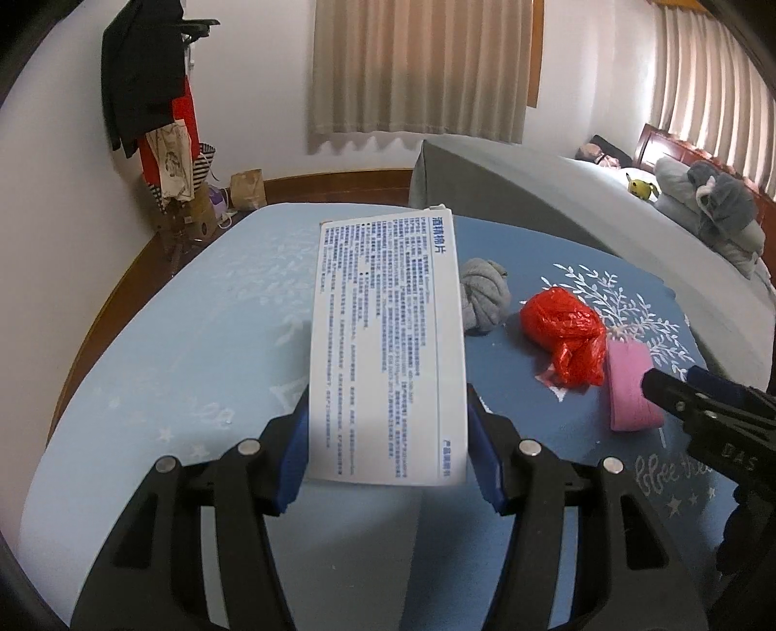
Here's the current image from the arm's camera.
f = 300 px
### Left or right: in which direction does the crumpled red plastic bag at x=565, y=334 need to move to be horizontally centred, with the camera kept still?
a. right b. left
b

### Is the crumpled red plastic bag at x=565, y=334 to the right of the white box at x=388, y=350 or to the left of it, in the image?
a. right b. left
a

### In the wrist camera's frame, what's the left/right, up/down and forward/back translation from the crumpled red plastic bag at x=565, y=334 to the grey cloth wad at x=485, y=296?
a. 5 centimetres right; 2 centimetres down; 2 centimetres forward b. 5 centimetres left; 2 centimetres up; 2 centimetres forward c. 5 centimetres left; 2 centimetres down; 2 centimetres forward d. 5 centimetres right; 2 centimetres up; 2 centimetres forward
b

